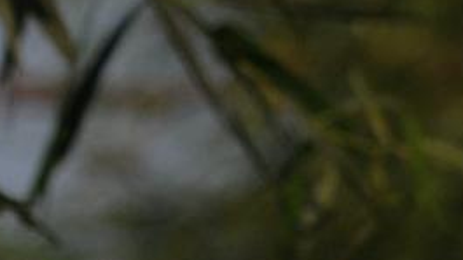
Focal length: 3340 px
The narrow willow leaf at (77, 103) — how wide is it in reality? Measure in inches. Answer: 0.4
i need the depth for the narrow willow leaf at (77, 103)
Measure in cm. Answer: 121.4
